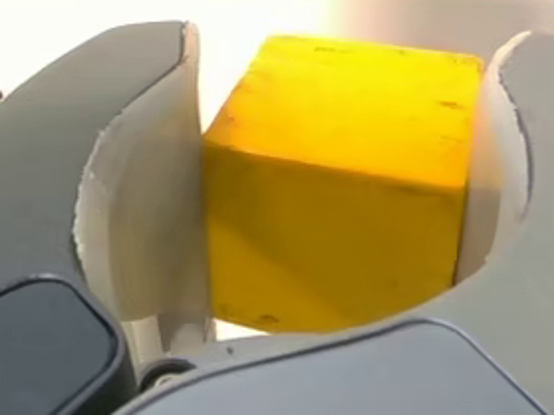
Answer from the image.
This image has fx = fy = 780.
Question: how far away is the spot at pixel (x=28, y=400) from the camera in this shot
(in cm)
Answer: 6.5 cm

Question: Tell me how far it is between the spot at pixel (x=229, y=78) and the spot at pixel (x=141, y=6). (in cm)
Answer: 3.8 cm

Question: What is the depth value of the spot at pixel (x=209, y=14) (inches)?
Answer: 9.8 in

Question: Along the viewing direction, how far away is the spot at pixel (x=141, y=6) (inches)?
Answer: 9.9 in

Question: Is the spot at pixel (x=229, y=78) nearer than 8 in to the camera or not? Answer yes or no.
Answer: No

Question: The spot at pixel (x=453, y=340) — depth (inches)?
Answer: 2.5 in

